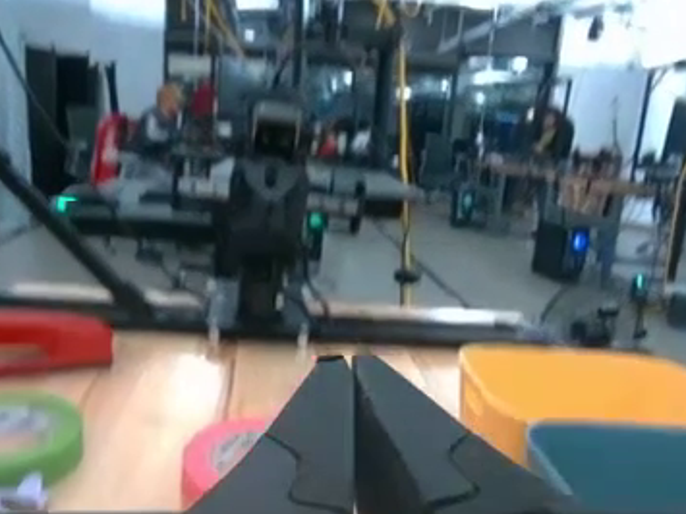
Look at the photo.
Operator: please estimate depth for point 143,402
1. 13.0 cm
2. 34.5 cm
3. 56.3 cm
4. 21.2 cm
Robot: 3
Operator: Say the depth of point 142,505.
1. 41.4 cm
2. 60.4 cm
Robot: 1
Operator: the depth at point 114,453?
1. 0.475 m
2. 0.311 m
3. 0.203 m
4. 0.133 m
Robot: 1
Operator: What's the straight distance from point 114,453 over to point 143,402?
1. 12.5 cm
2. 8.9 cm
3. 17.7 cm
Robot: 2
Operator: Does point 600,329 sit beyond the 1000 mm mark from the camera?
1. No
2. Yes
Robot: 2
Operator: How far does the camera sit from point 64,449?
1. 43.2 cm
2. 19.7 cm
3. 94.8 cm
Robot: 1
